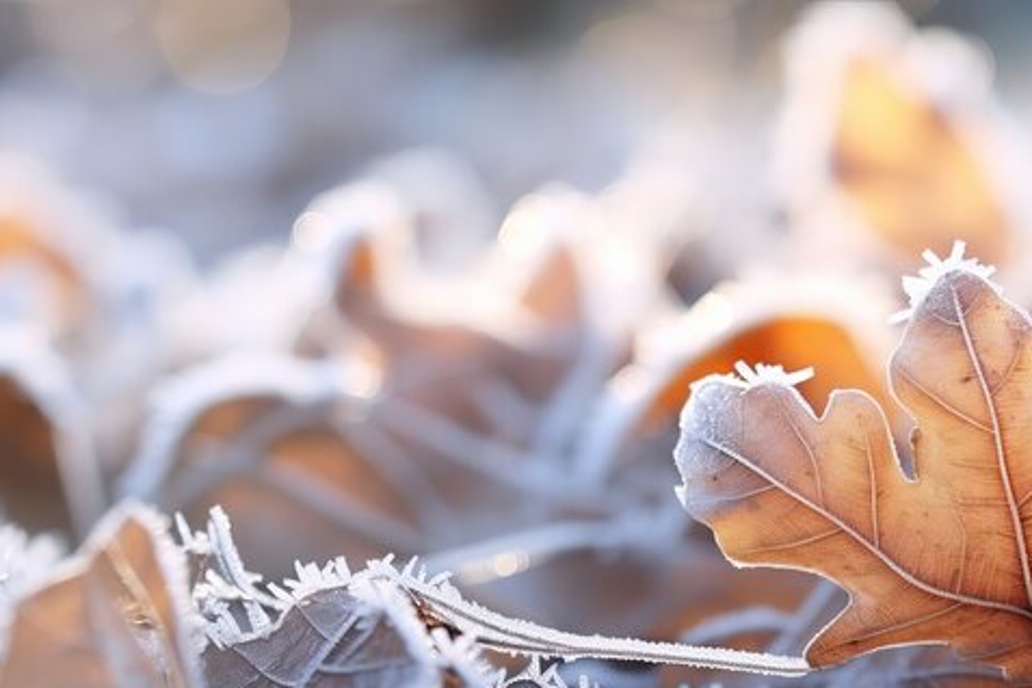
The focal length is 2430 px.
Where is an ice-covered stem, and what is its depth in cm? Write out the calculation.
Location: (440, 613)
Edge pixels: (184, 548), (803, 673)
Apparent size = √((803 - 184)² + (673 - 548)²) = 631 px
Real size ≈ 6.2 cm
Depth = focal length × real size / apparent size = 2430 × 6.2 / 631 = 23.9 cm
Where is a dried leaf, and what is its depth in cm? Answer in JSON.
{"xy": [319, 678], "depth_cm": 22.4}
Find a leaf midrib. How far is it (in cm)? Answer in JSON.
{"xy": [1020, 524], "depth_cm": 23.8}
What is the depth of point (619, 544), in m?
0.306
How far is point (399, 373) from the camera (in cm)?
34.2
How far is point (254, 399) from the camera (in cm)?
31.6
